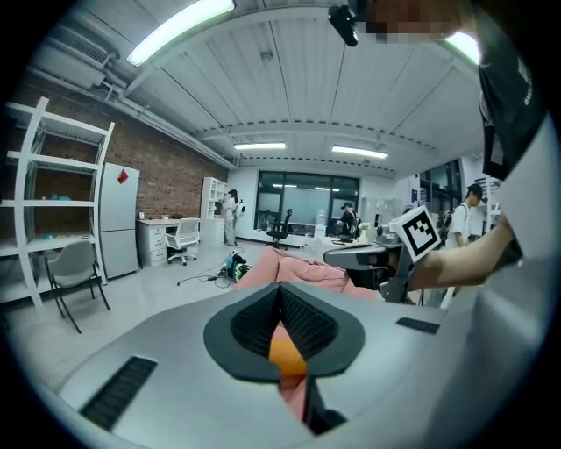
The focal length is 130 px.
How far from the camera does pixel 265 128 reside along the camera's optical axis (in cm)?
222.4

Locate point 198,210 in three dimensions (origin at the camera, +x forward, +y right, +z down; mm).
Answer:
(3259, -2140, -262)

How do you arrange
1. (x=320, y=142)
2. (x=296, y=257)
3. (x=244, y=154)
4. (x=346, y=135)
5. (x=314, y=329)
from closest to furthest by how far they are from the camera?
(x=314, y=329)
(x=296, y=257)
(x=346, y=135)
(x=320, y=142)
(x=244, y=154)

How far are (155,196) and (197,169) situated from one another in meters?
1.34

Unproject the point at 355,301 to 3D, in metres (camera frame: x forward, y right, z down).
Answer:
(0.065, 0.047, 0.049)

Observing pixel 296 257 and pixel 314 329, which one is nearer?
pixel 314 329

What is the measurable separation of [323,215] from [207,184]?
3430 mm

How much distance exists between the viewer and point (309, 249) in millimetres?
3612

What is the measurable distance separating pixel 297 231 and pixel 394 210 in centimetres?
301.4

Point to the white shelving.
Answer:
(34, 210)

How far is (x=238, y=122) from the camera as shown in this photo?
87.40 inches

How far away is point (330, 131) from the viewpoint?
2012 millimetres

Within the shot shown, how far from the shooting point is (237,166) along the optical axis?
4189 mm

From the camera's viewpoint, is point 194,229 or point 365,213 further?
point 365,213

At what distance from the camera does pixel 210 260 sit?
232.8 centimetres

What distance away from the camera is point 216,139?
2.86m

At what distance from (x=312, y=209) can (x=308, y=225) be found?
1.796 ft

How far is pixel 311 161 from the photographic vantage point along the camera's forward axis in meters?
3.91
